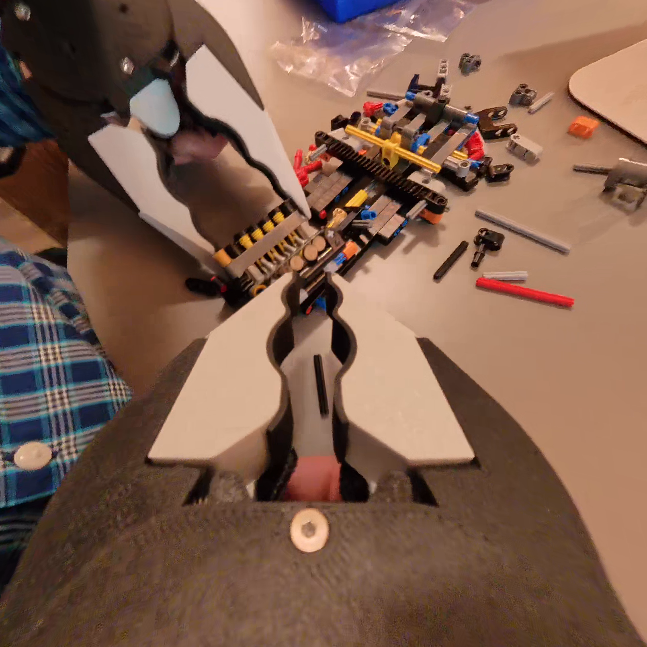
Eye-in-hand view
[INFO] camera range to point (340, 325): 10.3cm
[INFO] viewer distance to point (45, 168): 54.6cm
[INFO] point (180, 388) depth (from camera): 7.8cm
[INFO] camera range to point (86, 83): 14.5cm
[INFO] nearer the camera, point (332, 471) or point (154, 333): point (332, 471)
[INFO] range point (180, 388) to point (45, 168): 72.1cm
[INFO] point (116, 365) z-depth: 19.2cm
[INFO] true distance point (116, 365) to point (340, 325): 15.9cm
